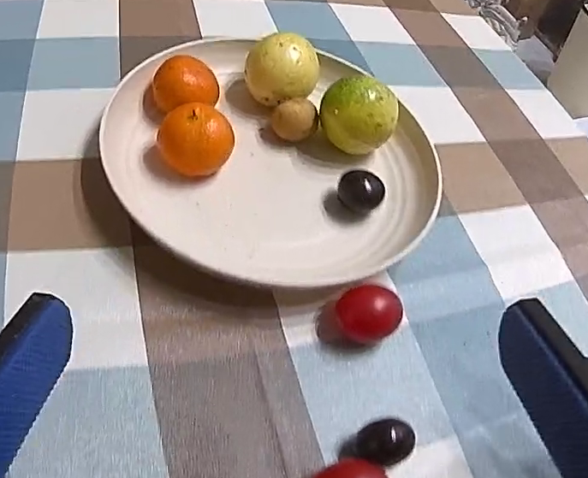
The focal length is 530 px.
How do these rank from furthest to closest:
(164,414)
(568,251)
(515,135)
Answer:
(515,135) > (568,251) > (164,414)

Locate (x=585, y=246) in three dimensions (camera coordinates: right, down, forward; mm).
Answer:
(231, 14, 374)

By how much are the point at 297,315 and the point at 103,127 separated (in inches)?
6.23

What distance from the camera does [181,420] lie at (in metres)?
0.240

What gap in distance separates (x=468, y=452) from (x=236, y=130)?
257 millimetres

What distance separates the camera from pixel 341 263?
12.19 inches

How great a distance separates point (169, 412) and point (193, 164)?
14.7 centimetres

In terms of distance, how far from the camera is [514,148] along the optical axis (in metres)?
0.432

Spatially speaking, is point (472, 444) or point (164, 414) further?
point (472, 444)

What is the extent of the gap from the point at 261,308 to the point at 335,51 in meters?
0.276

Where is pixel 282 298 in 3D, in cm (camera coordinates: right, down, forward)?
(-0.6, 3.3, 29.4)

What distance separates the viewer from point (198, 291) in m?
0.285

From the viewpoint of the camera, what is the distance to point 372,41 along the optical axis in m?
0.486

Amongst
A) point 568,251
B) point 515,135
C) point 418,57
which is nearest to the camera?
point 568,251

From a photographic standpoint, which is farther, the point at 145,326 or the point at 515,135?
the point at 515,135

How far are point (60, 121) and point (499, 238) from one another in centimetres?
32.1

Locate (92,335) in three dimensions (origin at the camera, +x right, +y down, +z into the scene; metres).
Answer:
(-0.102, 0.052, 0.254)

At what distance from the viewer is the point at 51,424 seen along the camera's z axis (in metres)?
0.221

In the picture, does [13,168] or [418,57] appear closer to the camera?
[13,168]

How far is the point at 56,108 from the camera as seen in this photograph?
0.341 meters

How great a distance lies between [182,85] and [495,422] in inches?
11.18

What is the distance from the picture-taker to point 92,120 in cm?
34.2

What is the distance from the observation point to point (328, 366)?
10.83 inches
